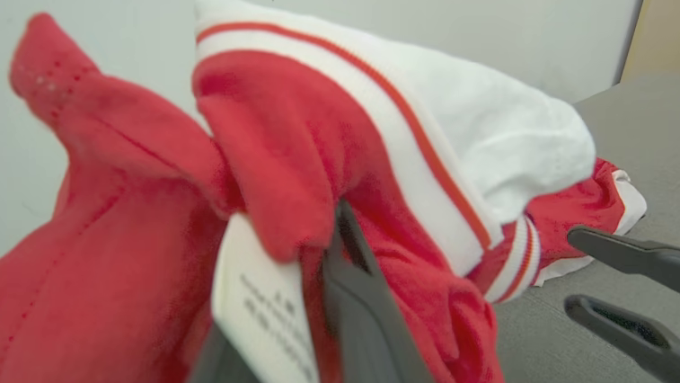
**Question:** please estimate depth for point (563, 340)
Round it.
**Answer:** 49 cm

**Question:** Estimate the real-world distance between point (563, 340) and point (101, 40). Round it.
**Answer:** 65 cm

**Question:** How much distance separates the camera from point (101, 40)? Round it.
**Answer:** 52 cm

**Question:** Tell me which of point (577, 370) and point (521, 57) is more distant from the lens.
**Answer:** point (521, 57)

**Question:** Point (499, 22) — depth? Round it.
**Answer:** 100 cm

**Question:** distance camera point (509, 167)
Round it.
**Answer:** 13 cm

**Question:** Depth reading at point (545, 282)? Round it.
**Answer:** 53 cm

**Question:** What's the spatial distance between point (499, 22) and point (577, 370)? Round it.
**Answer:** 78 cm

